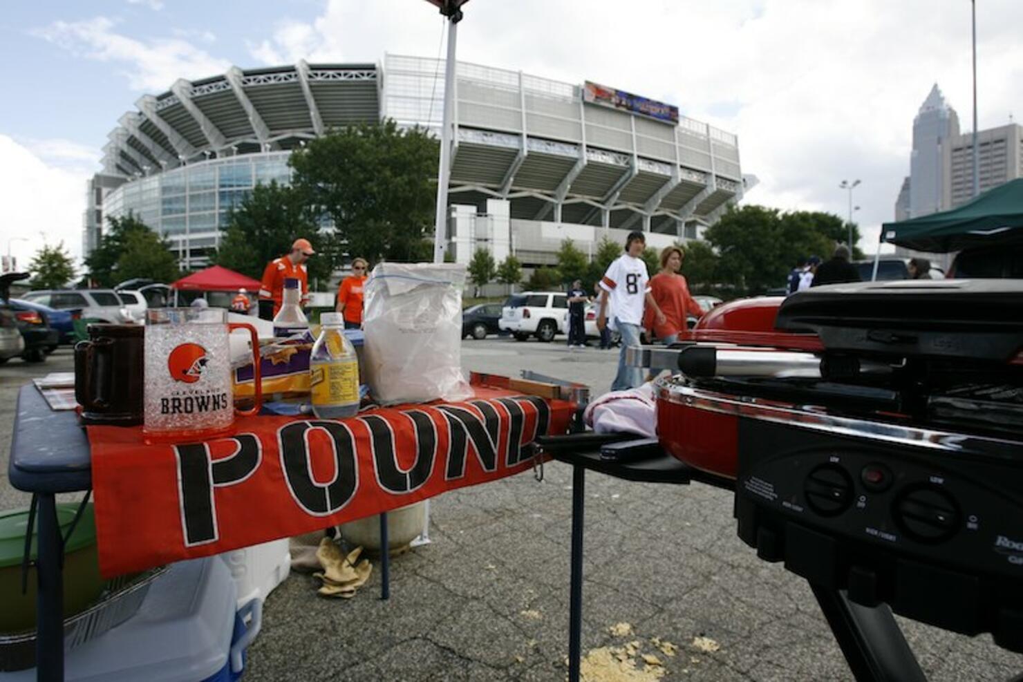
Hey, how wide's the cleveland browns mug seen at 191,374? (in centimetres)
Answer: It's about 14.9 centimetres across.
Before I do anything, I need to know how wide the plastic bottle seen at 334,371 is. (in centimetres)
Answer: Around 7.5 centimetres across.
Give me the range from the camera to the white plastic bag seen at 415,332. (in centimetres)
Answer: Close to 117.0 centimetres.
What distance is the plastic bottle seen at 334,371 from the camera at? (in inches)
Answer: Roughly 40.9 inches.
